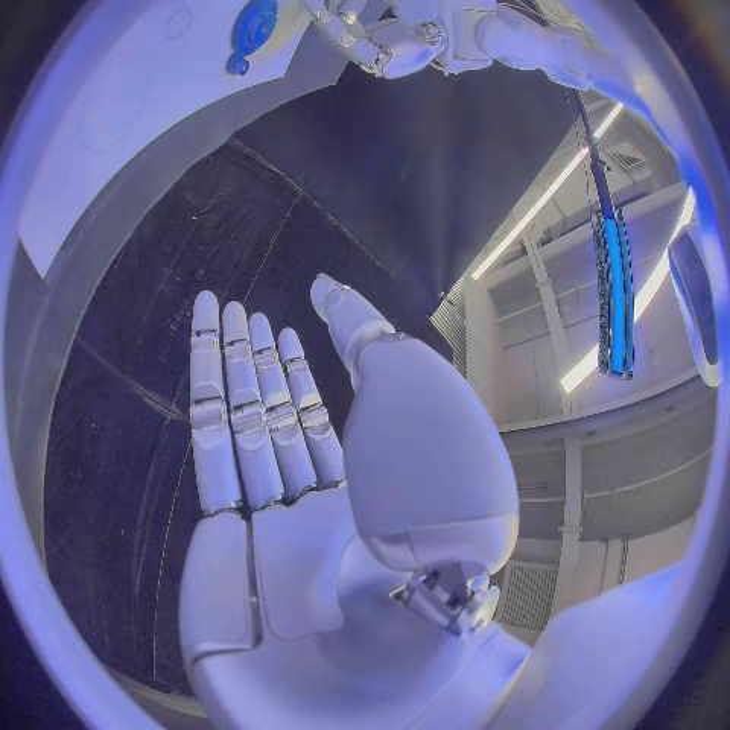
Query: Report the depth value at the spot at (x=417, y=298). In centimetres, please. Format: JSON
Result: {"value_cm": 111.3}
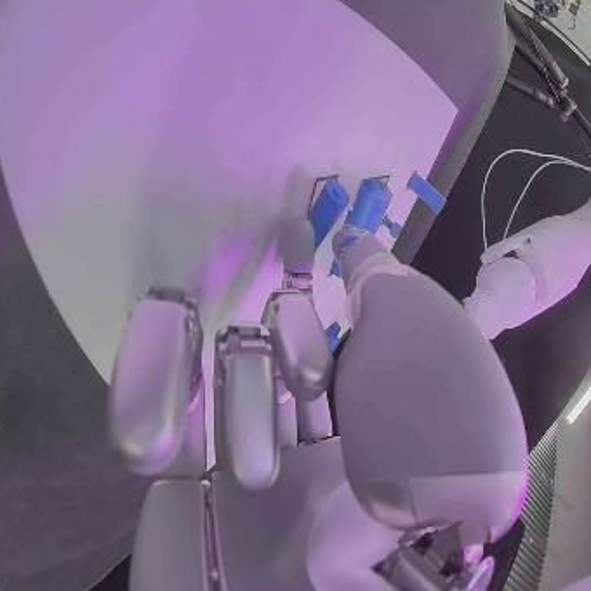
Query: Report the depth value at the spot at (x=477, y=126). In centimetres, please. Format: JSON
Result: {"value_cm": 38.1}
